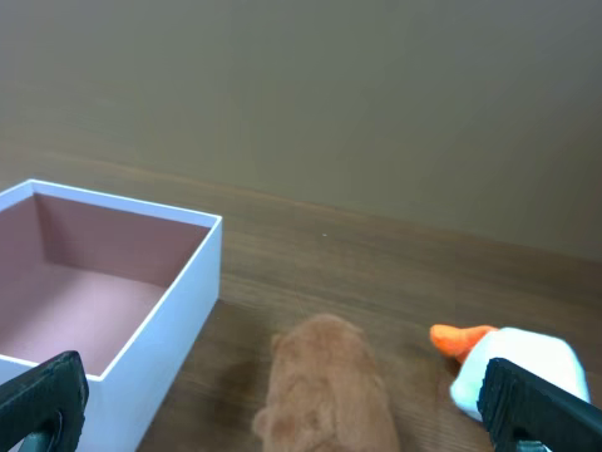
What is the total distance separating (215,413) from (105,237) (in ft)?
0.657

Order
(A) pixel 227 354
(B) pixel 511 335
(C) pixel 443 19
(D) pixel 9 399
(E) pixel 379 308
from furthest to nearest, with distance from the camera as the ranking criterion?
(C) pixel 443 19
(E) pixel 379 308
(A) pixel 227 354
(B) pixel 511 335
(D) pixel 9 399

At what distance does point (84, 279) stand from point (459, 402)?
1.162ft

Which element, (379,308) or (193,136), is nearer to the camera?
(379,308)

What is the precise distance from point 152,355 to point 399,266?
1.094 feet

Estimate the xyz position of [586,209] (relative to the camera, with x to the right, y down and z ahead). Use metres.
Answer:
(0.393, -0.023, 0.565)

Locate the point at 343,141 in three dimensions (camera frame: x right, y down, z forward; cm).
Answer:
(6.0, -12.2, 58.8)

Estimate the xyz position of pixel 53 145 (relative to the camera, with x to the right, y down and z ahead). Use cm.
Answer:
(-42.8, -14.0, 68.7)

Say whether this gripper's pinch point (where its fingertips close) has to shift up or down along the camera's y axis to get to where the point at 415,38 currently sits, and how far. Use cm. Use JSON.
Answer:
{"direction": "up", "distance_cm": 27.0}

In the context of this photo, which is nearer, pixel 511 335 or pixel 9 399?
pixel 9 399

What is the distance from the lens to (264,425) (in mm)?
284

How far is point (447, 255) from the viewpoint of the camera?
54.3cm

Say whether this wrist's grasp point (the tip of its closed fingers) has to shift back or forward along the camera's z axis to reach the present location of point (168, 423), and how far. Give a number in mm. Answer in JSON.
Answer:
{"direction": "forward", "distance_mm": 179}

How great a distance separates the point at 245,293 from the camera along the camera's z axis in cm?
41.2

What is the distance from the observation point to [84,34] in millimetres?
590

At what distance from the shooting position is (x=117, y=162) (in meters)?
0.670

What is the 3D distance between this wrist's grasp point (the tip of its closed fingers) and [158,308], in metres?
0.167

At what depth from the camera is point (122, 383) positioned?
209mm

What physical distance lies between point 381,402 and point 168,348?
0.168m

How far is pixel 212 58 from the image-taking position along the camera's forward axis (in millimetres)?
571

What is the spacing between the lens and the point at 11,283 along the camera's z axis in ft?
1.191

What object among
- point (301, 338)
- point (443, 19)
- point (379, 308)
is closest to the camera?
point (301, 338)

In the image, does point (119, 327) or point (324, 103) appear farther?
point (324, 103)

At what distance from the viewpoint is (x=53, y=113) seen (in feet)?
2.164

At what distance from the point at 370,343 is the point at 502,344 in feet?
0.388

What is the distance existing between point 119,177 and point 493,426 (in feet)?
2.071

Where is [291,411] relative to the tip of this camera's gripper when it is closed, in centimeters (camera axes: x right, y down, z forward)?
(-0.4, 10.1, 20.3)
